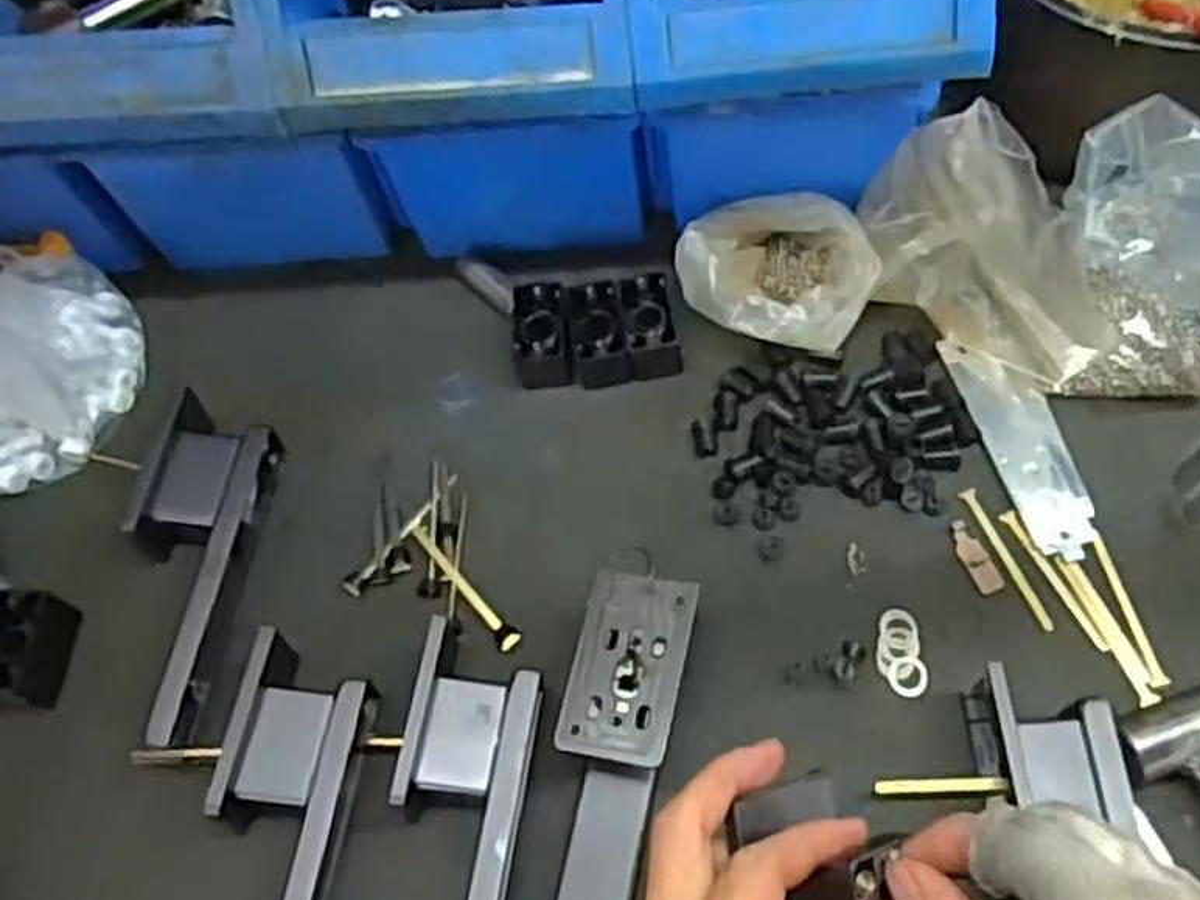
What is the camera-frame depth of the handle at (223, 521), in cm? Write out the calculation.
Edge pixels: (248, 429), (148, 752)
True size across the view ≈ 17.2 cm
Size in pixels = √((248 - 148)² + (752 - 429)²) = 338 px
Focal length ≈ 1040 px
Distance from the camera = focal length × true size / size in pixels = 1040 × 17.2 / 338 = 52.9 cm
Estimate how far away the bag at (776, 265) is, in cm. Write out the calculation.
Edge pixels: (675, 272), (881, 272)
True size across the view ≈ 11.4 cm
Size in pixels = 881 - 675 = 206 px
Distance from the camera = focal length × true size / size in pixels = 1040 × 11.4 / 206 = 57.6 cm
